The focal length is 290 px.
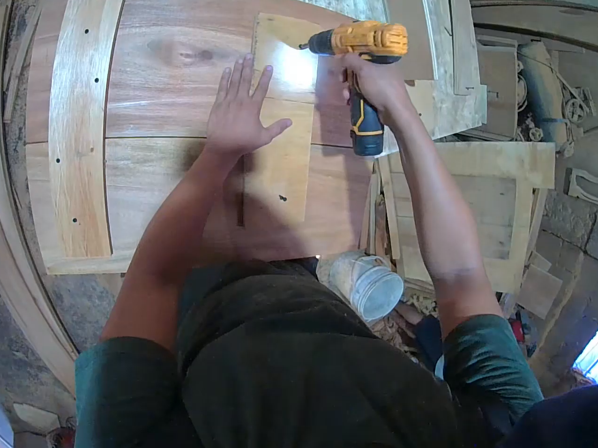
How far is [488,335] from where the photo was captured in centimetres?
25.3

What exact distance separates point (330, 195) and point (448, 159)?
40.34 inches

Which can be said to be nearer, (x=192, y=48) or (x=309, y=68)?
(x=192, y=48)

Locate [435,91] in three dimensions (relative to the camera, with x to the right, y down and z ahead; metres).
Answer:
(0.376, -0.366, 0.674)

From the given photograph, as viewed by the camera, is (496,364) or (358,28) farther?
(358,28)

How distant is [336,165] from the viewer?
2.024 ft

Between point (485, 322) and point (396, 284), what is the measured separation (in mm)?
1488

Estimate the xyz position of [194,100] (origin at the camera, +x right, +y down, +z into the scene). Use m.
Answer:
(-0.178, -0.206, 0.431)

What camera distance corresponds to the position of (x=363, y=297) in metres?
1.611

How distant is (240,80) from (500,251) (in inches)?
65.31

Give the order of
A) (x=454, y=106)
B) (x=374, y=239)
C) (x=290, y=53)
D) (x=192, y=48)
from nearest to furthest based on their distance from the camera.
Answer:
(x=192, y=48) → (x=290, y=53) → (x=454, y=106) → (x=374, y=239)

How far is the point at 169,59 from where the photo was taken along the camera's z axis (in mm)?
387

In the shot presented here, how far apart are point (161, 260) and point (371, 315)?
66.36 inches

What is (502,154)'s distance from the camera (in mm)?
1151

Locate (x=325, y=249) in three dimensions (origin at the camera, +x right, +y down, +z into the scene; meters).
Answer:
(0.065, 0.063, 0.698)

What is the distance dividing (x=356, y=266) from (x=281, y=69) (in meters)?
1.404

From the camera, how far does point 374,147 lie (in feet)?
1.343

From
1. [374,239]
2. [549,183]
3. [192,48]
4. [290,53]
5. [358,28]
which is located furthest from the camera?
[374,239]

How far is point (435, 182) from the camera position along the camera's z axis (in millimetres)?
338

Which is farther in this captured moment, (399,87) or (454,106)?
(454,106)

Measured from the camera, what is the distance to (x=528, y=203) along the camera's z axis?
116.3 centimetres

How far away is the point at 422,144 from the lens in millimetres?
339

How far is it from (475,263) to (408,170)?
0.515 feet
